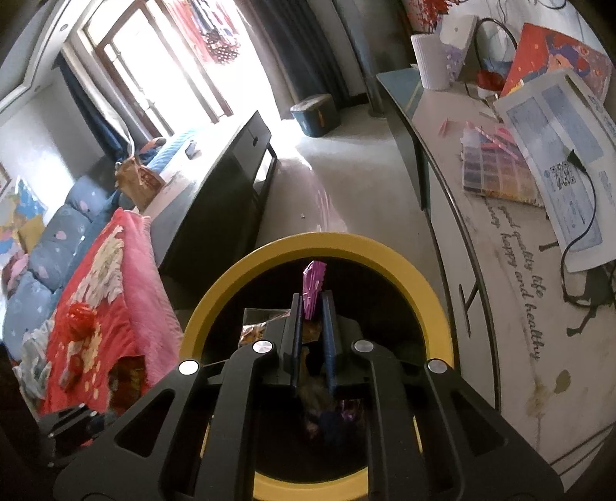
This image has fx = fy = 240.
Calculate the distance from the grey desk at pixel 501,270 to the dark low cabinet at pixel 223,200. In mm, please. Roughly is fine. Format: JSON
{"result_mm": 922}

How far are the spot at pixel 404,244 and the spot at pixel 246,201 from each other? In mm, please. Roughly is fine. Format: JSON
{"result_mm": 730}

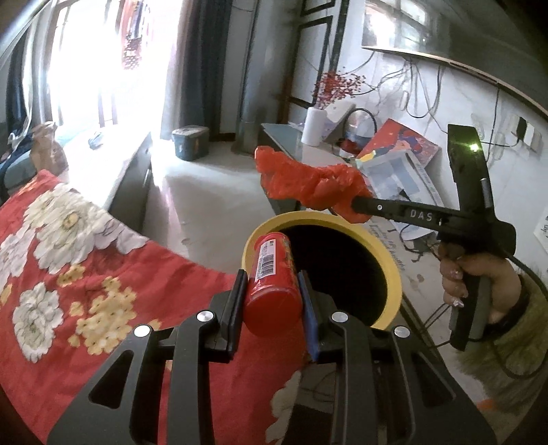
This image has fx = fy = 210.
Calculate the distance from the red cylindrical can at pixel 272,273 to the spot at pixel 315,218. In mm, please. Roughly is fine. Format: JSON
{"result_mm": 330}

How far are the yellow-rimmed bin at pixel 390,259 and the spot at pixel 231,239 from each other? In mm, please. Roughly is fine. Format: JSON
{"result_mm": 838}

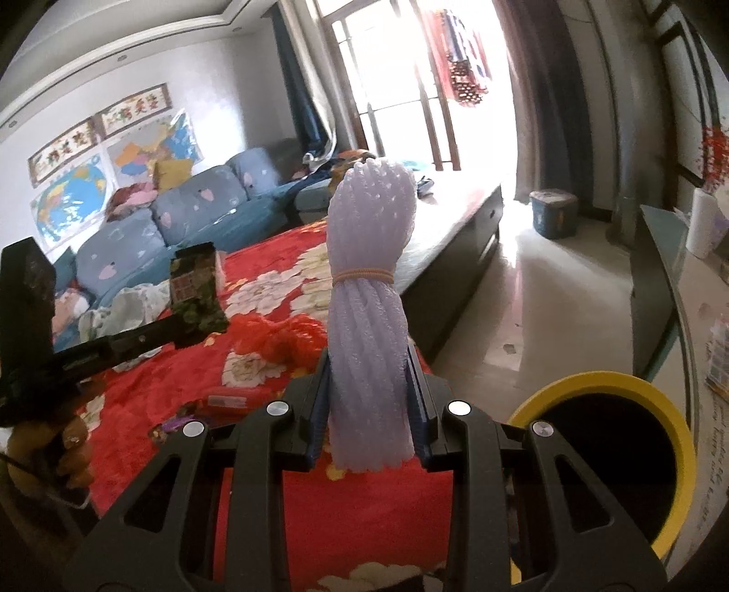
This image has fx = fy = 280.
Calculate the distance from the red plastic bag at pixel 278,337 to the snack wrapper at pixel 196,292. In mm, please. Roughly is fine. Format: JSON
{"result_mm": 138}

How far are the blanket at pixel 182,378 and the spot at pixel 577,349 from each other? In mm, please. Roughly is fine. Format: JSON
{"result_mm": 1177}

